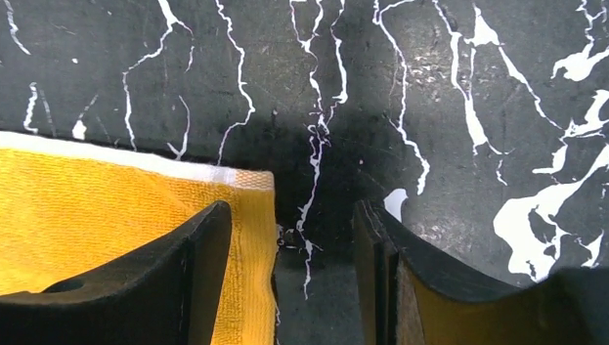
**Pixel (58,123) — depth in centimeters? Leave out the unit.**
16.1

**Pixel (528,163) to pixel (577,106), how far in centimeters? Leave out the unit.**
2.5

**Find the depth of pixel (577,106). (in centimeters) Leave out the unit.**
14.1

